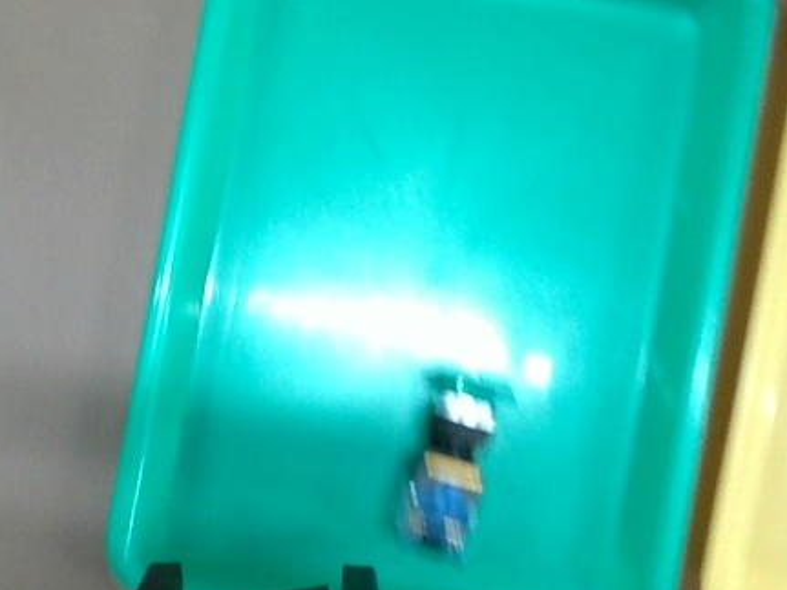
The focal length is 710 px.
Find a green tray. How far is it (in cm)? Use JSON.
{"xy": [466, 139], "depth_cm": 33.6}
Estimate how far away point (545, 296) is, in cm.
33.3
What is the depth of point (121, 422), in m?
0.335
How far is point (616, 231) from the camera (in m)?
0.333
